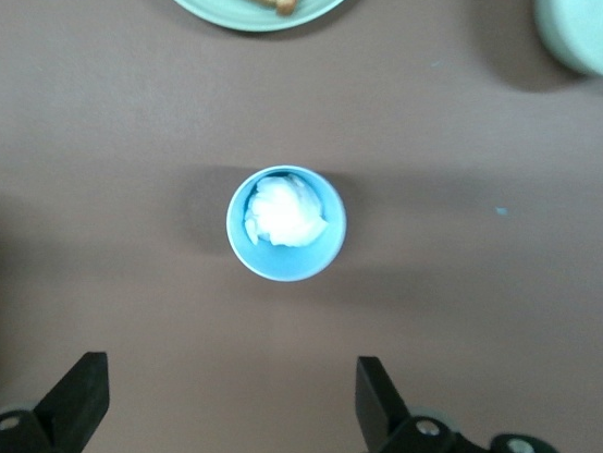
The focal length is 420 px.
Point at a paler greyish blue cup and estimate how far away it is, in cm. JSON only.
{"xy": [275, 262], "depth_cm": 30.6}
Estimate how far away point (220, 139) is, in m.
0.35
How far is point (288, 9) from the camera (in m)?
0.31
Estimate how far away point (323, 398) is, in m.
0.39
